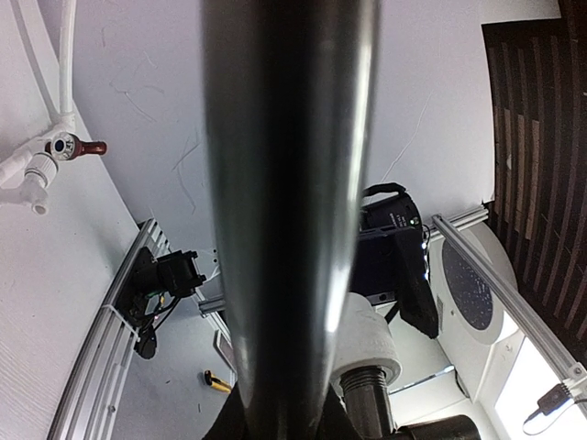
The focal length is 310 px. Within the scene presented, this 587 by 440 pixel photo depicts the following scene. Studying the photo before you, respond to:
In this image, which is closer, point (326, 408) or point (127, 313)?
point (326, 408)

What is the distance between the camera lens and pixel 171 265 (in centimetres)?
54.9

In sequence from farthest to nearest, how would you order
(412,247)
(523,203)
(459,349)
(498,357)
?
(459,349) > (498,357) > (523,203) > (412,247)

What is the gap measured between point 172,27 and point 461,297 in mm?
3713

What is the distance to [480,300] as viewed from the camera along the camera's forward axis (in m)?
2.719

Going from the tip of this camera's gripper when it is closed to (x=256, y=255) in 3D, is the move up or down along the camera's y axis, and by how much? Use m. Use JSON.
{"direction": "up", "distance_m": 0.047}

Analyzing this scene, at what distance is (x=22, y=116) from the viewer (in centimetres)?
37.8

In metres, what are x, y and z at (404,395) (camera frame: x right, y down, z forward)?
(1.910, 2.899, 4.176)

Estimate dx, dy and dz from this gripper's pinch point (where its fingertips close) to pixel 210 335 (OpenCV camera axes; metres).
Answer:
(-0.223, 0.307, 0.772)

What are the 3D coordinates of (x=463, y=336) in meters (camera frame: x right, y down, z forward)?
(2.538, 1.746, 3.725)

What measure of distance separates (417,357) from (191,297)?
16.651ft

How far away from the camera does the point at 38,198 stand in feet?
0.833

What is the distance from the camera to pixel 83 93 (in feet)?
1.839

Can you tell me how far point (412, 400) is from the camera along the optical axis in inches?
160.41

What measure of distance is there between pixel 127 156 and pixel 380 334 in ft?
2.231

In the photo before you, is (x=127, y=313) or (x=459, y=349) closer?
(x=127, y=313)

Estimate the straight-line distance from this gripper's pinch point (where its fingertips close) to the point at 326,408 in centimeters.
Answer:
3.2

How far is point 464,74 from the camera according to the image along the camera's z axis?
624mm

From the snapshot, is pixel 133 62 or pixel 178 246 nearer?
pixel 133 62

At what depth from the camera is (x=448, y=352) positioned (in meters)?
4.356

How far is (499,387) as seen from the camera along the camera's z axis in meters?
2.988

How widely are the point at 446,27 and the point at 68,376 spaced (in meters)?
0.979

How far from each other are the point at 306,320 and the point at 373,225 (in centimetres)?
25.3

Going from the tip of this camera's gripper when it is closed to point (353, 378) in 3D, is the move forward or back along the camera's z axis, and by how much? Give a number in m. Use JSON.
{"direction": "forward", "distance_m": 0.028}

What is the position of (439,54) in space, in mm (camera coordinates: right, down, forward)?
(357, -370, 598)

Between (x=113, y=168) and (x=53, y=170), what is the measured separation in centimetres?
38.5

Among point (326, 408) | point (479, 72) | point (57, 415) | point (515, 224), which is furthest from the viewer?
point (515, 224)
